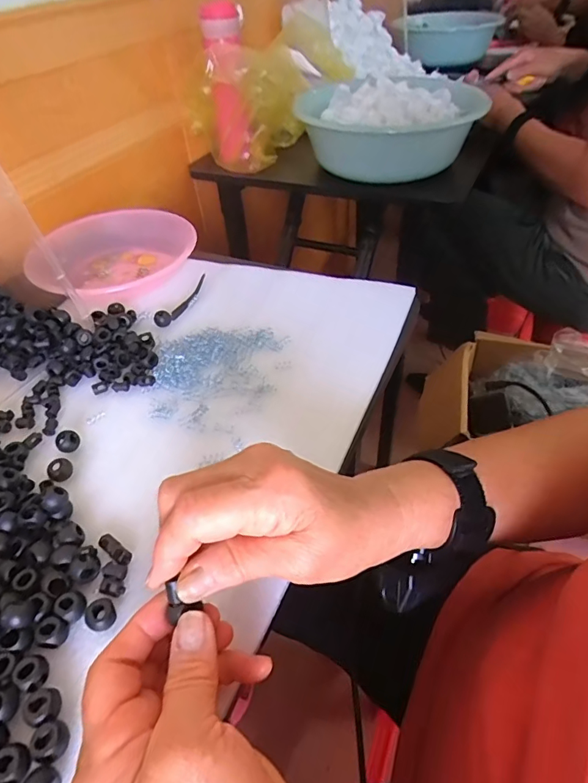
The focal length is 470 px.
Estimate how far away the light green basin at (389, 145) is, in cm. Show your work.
Edges: (296, 116), (491, 101)
True size ≈ 32.1 cm
Apparent size = √((491 − 296)² + (116 − 101)²) = 196 px
Depth = focal length × true size ÷ apparent size = 470 × 32.1 ÷ 196 = 77.0 cm
